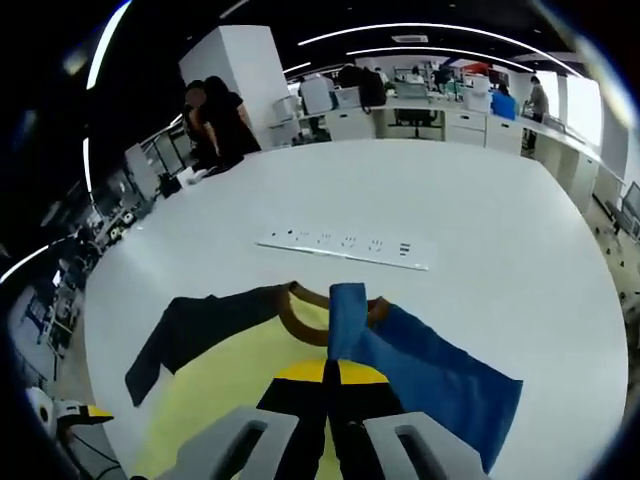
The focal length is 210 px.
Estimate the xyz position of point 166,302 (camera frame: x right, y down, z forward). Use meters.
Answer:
(-0.333, 0.087, 0.335)

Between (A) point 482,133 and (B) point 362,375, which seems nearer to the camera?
(B) point 362,375

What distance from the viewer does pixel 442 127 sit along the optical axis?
5.188ft

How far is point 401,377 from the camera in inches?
6.01

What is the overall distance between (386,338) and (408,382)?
62 mm

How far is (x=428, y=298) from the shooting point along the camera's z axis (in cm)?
23.2

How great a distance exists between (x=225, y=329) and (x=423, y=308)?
0.26 m

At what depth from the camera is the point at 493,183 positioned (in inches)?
14.52

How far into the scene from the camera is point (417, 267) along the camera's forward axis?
267 mm

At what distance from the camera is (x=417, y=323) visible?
0.680 ft

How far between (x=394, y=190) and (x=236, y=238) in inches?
13.83

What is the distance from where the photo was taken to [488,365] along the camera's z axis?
15.3 cm

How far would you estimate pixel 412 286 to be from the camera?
250 mm

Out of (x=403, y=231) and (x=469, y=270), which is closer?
(x=469, y=270)

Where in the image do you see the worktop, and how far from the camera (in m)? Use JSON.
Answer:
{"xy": [345, 247], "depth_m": 0.326}

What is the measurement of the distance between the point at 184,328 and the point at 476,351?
0.40 metres

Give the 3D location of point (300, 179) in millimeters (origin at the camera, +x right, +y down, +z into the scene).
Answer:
(-79, -227, 560)

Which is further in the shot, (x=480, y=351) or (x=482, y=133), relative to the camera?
(x=482, y=133)

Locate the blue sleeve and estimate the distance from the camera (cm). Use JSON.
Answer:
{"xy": [430, 385], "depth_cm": 14.7}
